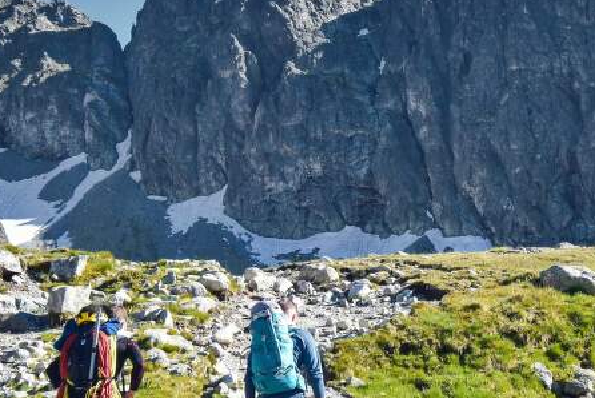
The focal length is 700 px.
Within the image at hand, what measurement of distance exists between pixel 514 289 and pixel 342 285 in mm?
10060

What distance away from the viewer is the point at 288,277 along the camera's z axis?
4159cm

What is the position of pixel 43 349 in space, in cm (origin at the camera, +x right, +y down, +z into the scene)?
(-899, 535, 2430)

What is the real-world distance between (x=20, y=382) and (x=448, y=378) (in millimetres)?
12543

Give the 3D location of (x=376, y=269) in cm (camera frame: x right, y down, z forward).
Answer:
(482, 434, 4221)

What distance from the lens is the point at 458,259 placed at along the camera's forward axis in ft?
171

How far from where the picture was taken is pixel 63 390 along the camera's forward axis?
11193mm

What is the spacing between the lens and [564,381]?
65.2 feet

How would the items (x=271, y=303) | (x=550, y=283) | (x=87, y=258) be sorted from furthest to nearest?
(x=87, y=258) > (x=550, y=283) > (x=271, y=303)

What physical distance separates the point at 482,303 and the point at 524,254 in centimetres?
3578

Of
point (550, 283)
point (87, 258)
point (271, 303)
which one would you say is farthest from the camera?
point (87, 258)

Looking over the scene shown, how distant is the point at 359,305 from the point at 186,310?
781cm

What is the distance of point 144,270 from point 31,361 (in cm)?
1698

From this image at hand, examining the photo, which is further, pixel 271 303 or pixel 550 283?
pixel 550 283

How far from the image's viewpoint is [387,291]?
3378cm

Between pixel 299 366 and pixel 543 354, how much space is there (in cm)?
1276

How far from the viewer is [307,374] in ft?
39.7

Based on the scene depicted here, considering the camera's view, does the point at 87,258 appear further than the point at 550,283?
Yes

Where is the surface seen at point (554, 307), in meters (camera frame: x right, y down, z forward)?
(9.51, 4.08, 25.70)

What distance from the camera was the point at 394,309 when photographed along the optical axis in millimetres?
28982

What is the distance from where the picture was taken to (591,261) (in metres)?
44.4

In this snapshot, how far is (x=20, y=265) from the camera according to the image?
37073 millimetres
